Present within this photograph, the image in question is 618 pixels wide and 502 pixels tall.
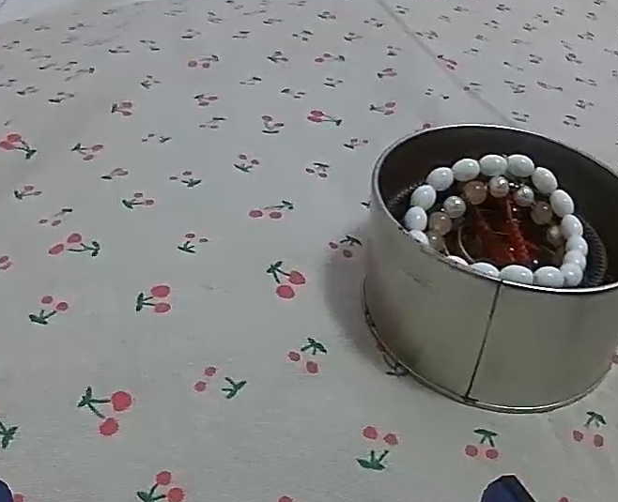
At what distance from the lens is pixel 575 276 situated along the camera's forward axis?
16.3cm

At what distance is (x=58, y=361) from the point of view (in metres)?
0.165

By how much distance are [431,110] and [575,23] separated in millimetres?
235

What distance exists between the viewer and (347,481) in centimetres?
14.2

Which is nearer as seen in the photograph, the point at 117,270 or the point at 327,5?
the point at 117,270

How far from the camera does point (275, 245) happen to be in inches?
8.46

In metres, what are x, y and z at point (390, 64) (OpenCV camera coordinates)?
(0.052, -0.117, 0.348)

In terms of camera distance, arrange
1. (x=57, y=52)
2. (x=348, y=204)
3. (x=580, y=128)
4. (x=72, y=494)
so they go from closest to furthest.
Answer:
(x=72, y=494), (x=348, y=204), (x=580, y=128), (x=57, y=52)

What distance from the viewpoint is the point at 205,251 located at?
0.207 metres

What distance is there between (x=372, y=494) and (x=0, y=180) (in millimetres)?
206

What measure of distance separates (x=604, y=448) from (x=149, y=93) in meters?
0.279

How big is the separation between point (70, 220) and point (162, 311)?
6.7cm

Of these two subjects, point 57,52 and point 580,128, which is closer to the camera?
point 580,128

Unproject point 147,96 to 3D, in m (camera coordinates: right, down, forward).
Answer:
(-0.087, -0.088, 0.306)

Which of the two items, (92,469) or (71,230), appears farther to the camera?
(71,230)

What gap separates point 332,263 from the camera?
210mm

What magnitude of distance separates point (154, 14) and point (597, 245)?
365 millimetres

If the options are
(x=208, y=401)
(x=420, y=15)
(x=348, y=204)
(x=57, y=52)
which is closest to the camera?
(x=208, y=401)

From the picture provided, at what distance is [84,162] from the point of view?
25.0cm

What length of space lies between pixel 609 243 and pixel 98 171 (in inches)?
8.33

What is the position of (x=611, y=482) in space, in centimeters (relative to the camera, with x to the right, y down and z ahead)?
(9.4, 6.6, 14.8)

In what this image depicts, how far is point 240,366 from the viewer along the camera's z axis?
16.8 cm

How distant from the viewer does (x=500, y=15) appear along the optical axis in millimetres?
423
